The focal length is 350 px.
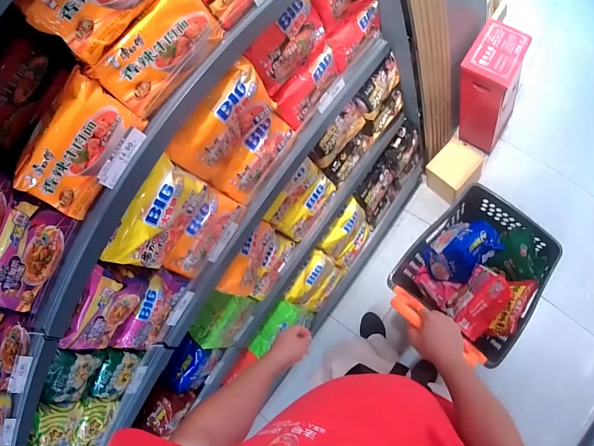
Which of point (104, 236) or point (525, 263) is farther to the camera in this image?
point (525, 263)

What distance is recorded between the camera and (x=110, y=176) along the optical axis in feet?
1.62

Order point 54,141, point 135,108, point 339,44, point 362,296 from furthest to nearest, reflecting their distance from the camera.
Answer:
point 362,296 > point 339,44 > point 135,108 > point 54,141

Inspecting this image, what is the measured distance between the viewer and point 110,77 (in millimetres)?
434

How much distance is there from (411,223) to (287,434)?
129.8 cm

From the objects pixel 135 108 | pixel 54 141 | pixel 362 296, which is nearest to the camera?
pixel 54 141

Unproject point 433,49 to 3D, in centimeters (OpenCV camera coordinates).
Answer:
(40.3, -54.0, 91.2)

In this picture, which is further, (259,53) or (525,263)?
(525,263)

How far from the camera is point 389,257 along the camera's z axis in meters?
1.46

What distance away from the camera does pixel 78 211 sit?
0.49 meters

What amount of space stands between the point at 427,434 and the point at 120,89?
0.63m

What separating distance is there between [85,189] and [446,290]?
959 millimetres

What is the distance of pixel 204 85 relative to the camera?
1.758ft

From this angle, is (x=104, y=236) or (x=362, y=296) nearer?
(x=104, y=236)

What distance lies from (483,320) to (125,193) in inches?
36.11

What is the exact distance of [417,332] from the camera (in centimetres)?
61.5

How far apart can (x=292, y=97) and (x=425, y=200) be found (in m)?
0.96

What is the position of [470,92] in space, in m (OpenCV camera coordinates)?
(0.669, -0.534, 1.192)

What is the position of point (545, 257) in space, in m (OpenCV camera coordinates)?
(0.793, 0.085, 0.913)

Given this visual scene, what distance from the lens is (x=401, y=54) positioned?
0.90 m

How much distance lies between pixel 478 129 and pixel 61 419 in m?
1.77

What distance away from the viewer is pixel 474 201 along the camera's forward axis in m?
1.05

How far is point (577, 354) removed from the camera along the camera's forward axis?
1.01 meters
